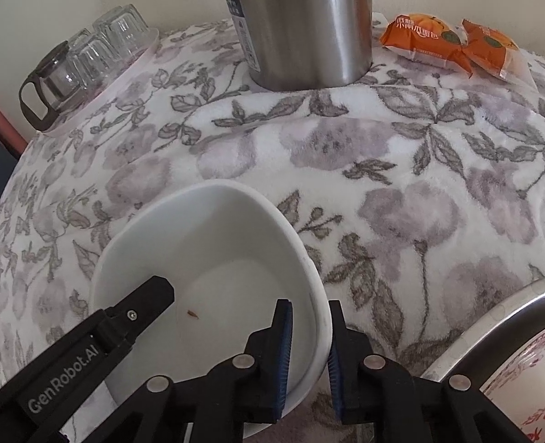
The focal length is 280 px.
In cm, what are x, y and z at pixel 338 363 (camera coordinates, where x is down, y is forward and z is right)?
(4.3, 7.5, 1.9)

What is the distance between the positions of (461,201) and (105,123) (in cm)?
39.0

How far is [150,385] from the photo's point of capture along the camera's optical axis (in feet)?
0.211

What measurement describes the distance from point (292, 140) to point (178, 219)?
10.6 cm

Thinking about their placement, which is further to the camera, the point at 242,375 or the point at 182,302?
the point at 182,302

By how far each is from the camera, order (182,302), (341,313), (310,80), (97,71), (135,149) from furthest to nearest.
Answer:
1. (97,71)
2. (135,149)
3. (310,80)
4. (182,302)
5. (341,313)

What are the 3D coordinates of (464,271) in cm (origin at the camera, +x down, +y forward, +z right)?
(2.9, 13.6, 11.3)

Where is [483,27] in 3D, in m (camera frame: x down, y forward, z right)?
(-0.221, 0.186, 0.220)

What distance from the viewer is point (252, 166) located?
0.659 feet

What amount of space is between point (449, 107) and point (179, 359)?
272mm

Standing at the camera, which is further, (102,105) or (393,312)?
(102,105)

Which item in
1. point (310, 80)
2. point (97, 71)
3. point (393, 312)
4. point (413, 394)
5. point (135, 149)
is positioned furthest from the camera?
point (97, 71)

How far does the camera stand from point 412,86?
0.642ft

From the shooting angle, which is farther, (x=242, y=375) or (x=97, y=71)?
(x=97, y=71)

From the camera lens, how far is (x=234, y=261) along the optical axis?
17.1cm

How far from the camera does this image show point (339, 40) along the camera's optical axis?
7.41 inches

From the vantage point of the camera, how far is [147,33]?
36.1 cm

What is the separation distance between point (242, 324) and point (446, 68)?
0.952 feet

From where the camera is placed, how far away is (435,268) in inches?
5.62

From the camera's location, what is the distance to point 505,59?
0.549 feet

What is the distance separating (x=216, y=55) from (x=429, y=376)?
37.1cm

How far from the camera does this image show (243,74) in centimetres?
26.8

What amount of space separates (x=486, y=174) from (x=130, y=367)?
253 mm
